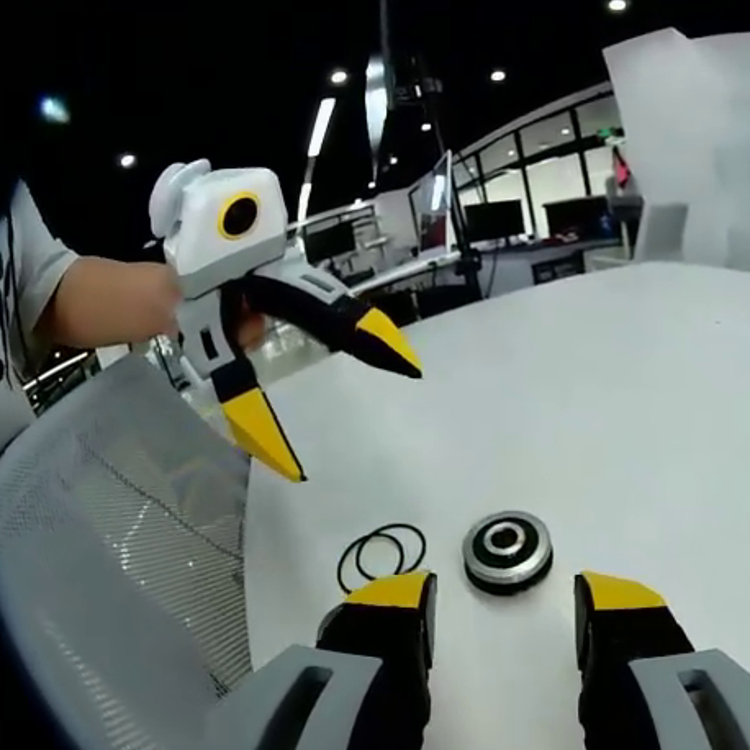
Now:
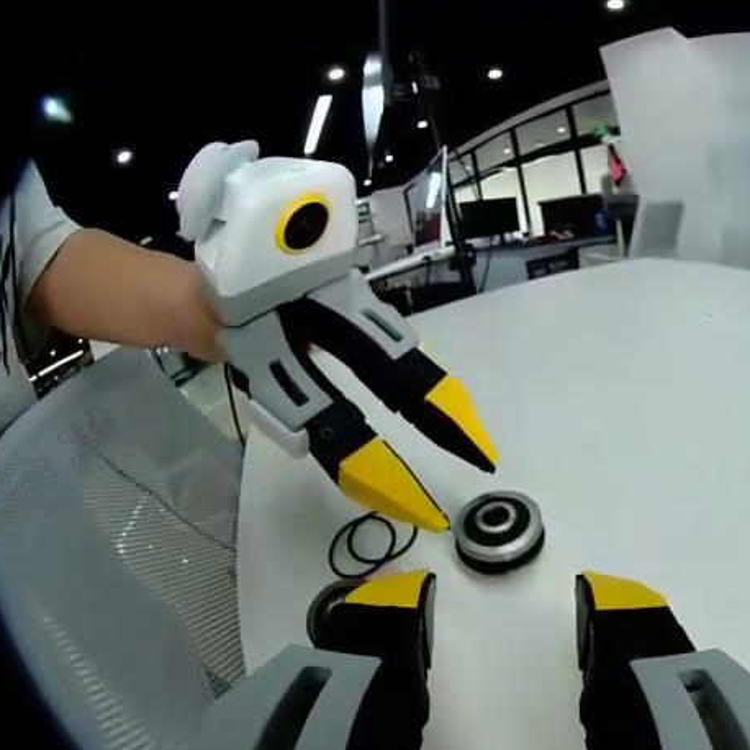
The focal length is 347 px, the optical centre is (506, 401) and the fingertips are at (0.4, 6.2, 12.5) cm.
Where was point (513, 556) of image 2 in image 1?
[521, 578]
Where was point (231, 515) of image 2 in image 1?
[237, 521]
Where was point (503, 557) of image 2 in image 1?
[511, 579]
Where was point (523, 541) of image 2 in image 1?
[531, 563]
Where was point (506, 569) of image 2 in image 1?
[515, 590]
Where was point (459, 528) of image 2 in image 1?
[467, 548]
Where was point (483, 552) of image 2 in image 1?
[492, 574]
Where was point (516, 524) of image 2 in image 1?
[525, 547]
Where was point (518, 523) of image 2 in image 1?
[526, 545]
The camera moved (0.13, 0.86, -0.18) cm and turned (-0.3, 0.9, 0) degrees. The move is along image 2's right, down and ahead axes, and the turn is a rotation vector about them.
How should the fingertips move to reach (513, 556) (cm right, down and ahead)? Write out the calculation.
Match in image 1: (521, 578)
Lens distortion: too large to triangulate
Estimated depth ≈ 14.0 cm
Right of the camera ≈ 0.3 cm
Down from the camera ≈ 6.7 cm
From the fingertips = (right, down, depth) − fingertips = (0.3, 6.7, 14.0) − (0.4, 6.2, 12.5) = (-0.1, 0.5, 1.5) cm
Between the fingers? maybe
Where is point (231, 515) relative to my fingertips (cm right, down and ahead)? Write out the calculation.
Match in image 1: (237, 521)
Lens distortion: too large to triangulate
Estimated depth ≈ 21.3 cm
Right of the camera ≈ -23.2 cm
Down from the camera ≈ 9.6 cm
From the fingertips = (right, down, depth) − fingertips = (-23.2, 9.6, 21.3) − (0.4, 6.2, 12.5) = (-23.6, 3.4, 8.8) cm
Between the fingers? no
